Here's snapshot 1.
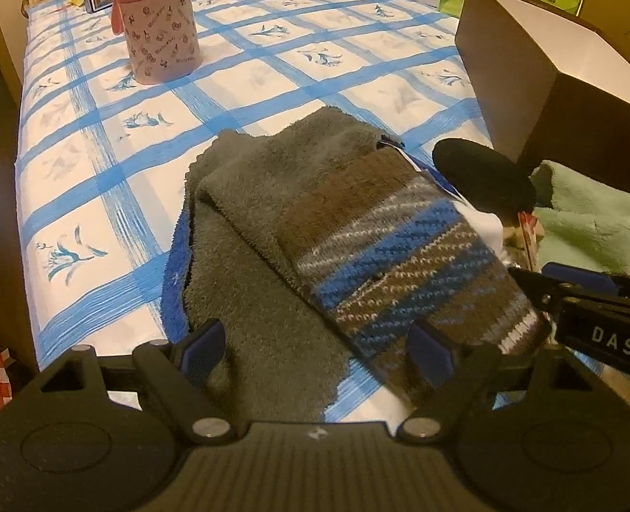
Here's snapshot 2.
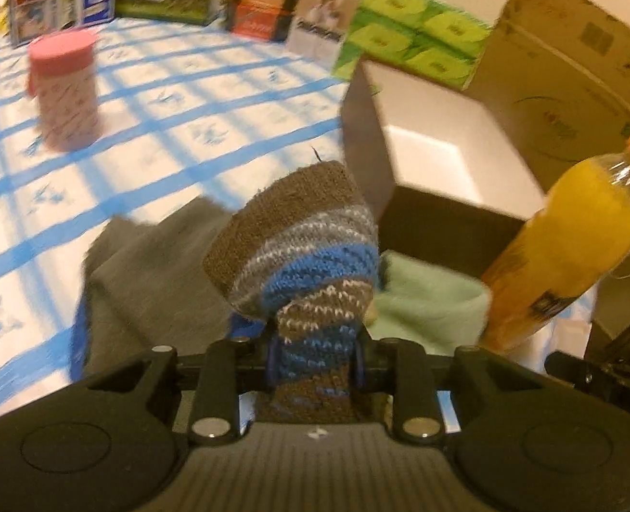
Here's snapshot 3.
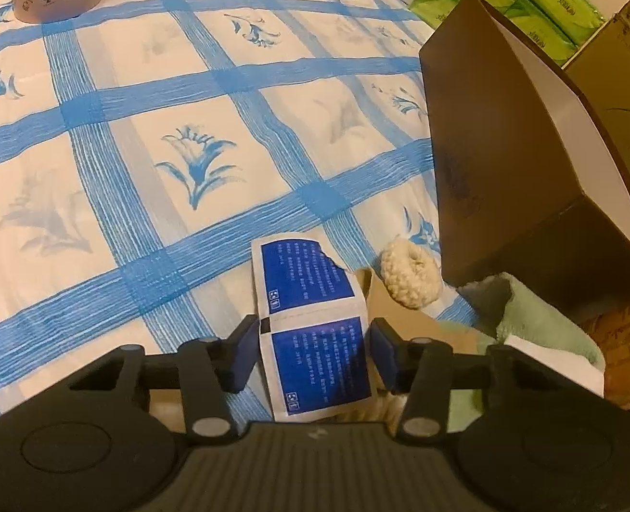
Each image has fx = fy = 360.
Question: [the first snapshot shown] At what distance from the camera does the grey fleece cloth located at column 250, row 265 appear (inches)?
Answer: 8.2 in.

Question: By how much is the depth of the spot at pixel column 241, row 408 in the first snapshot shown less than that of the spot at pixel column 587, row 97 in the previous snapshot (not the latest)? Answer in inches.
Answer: 11.0 in.

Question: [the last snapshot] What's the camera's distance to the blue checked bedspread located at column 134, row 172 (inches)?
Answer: 6.8 in.

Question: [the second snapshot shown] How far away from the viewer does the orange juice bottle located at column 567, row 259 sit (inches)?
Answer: 9.3 in.

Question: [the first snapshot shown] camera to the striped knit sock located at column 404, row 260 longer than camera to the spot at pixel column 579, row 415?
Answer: Yes.

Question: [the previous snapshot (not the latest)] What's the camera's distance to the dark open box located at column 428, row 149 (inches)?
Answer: 23.6 in.

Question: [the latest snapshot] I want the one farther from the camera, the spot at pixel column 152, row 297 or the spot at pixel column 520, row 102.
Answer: The spot at pixel column 520, row 102.

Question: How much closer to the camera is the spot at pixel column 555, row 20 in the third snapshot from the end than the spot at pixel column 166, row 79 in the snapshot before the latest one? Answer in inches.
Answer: 5.6 in.

